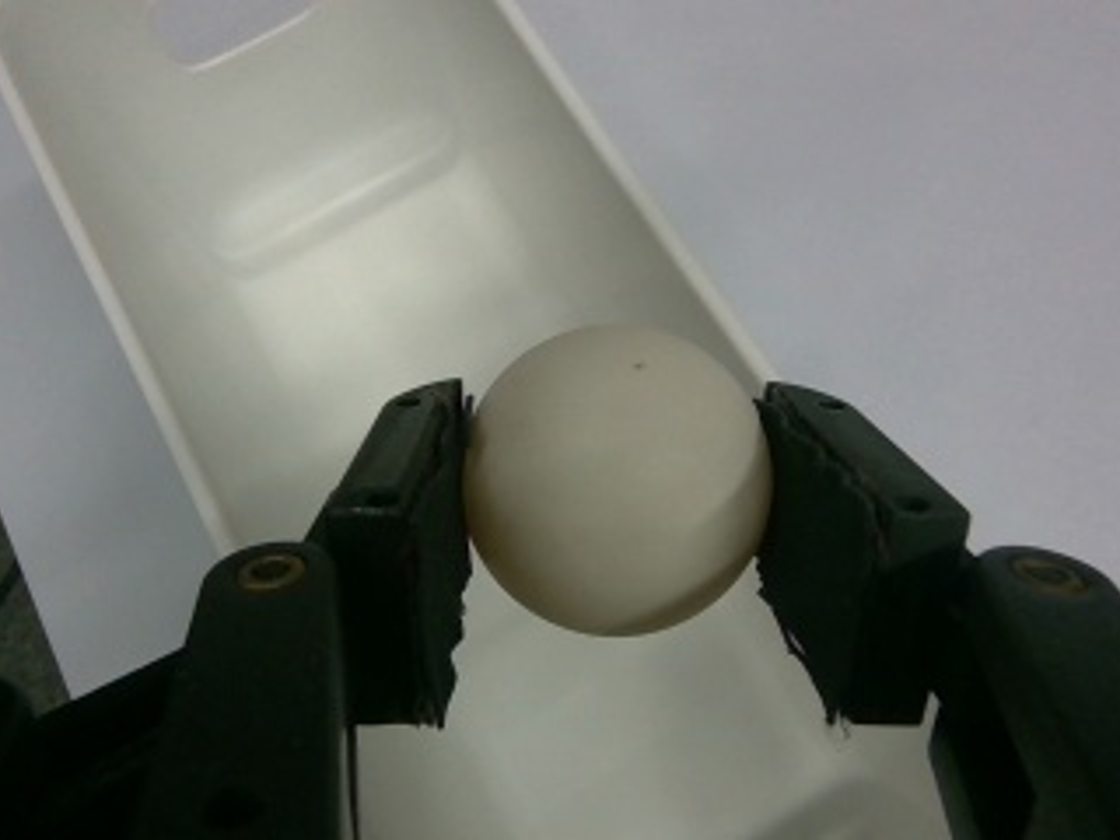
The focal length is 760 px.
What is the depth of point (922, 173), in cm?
23.8
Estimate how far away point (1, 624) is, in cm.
92.1
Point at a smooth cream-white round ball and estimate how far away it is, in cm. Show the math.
Position in the image: (617, 519)
Endpoints: (467, 481), (768, 481)
Apparent size = 768 - 467 = 301 px
Physical size ≈ 3.6 cm
Depth = focal length × physical size / apparent size = 760 × 3.6 / 301 = 9.1 cm
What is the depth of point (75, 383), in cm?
24.0
